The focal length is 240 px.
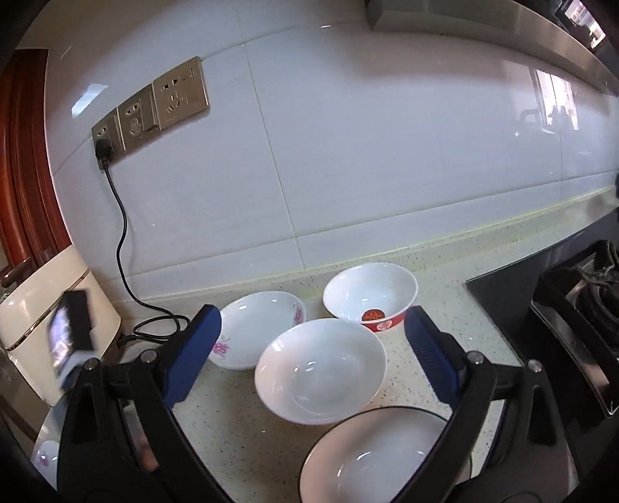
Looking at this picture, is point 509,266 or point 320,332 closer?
point 320,332

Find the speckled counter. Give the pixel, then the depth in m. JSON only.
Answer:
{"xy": [232, 437], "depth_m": 0.171}

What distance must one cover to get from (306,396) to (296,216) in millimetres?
240

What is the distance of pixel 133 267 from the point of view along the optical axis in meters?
0.378

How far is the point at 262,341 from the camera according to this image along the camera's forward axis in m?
0.303

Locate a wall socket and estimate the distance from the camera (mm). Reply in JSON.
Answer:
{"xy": [135, 121], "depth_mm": 267}

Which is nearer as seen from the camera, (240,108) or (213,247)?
(240,108)

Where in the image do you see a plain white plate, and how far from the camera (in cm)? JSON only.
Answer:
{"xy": [321, 372], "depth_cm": 22.7}

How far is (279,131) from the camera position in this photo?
295mm

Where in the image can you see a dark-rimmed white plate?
(379,461)

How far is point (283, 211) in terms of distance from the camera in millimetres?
341

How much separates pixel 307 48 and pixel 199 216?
300 mm

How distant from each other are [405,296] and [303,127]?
25.4 cm

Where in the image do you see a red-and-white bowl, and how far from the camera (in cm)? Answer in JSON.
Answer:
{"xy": [371, 296], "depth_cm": 30.7}

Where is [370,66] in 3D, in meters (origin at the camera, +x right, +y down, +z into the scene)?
(0.082, -0.245, 0.254)

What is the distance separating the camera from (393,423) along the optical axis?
12.9 centimetres

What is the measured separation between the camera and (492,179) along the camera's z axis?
1.025ft

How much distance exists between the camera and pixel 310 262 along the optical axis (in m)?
0.372

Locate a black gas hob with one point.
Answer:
(561, 317)

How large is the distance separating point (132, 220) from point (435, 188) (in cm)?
52.1

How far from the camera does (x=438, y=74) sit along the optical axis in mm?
252

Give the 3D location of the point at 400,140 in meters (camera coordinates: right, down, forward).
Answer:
(0.126, -0.145, 0.298)

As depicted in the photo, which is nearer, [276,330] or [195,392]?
[195,392]
